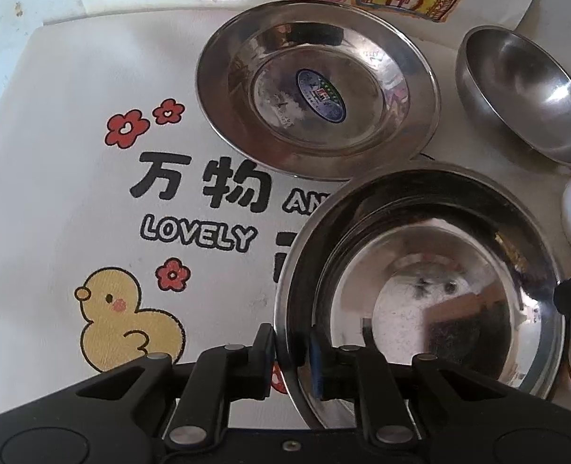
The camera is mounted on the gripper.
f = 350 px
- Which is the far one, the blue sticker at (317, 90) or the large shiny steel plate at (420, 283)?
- The blue sticker.
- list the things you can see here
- shiny metal dishes, an oval sticker, a white surface with a printed duck, flowers and lettering, something colourful at the top edge, and a black gripper.
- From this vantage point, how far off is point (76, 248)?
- 0.192 metres.
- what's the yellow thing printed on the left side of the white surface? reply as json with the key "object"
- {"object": "cartoon duckling"}
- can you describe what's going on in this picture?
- a black gripper reaches in from the bottom over a white surface printed with a cartoon chick, red flowers and some lettering. a few shiny metal dishes sit on the right side, and one of them has a small oval sticker in the middle. part of something colourful is showing at the top edge.
